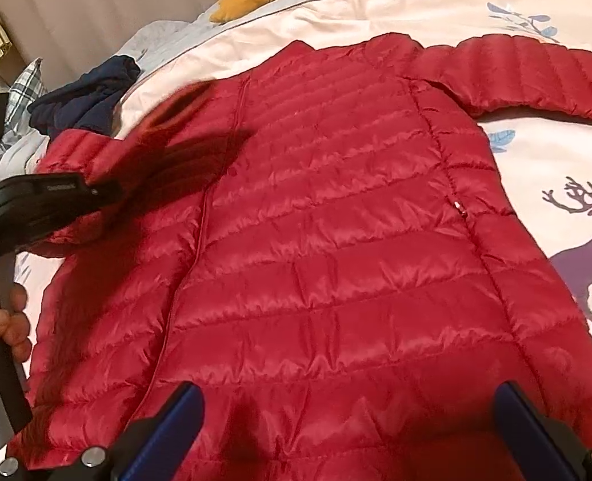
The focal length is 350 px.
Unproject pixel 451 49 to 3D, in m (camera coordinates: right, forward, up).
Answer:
(0.147, 0.295, 0.200)

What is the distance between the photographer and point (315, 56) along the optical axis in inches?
14.89

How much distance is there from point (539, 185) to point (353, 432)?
0.181 meters

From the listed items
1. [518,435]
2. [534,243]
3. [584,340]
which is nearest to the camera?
[518,435]

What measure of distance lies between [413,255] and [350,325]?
4.6cm

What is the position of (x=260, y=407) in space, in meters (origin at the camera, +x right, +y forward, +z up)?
(-0.015, 0.126, -0.064)

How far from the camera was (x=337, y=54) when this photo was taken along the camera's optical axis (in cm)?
36.5

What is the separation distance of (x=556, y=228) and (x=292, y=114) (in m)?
0.226

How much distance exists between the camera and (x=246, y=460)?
111 millimetres

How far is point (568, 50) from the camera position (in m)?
0.240

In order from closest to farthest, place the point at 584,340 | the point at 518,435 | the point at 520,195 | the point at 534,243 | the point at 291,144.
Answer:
the point at 518,435 < the point at 584,340 < the point at 534,243 < the point at 520,195 < the point at 291,144

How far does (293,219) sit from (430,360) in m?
0.113

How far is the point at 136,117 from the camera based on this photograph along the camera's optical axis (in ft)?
2.211

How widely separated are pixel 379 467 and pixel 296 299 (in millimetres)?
85

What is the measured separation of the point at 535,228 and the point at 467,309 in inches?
3.13

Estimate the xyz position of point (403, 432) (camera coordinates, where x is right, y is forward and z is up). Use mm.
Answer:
(35, 102, -65)

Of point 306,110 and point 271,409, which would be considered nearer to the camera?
point 271,409

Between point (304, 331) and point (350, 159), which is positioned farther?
point (350, 159)

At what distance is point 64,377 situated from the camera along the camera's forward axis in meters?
0.196

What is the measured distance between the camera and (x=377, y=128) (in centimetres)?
22.8

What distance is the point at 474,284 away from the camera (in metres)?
0.137

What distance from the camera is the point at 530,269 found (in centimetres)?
13.4

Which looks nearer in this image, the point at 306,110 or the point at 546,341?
the point at 546,341
